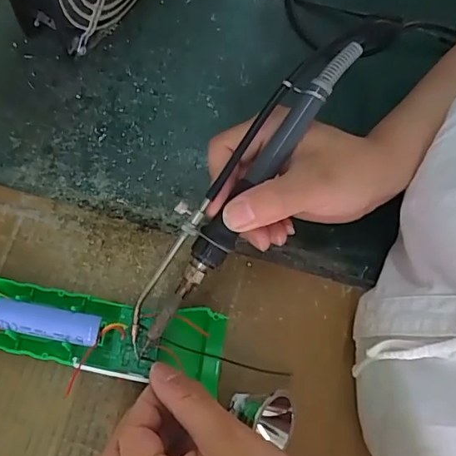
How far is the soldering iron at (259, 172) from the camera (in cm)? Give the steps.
Opposite edges: (378, 19), (131, 341)
Actual size parallel to the image plane ~ 22.8 cm
Apparent size = sqrt((378 - 131)**2 + (341 - 19)**2) = 406 px
Focal length ~ 470 px
Distance from the camera = focal length * actual size / apparent size = 470 * 22.8 / 406 = 26.4 cm
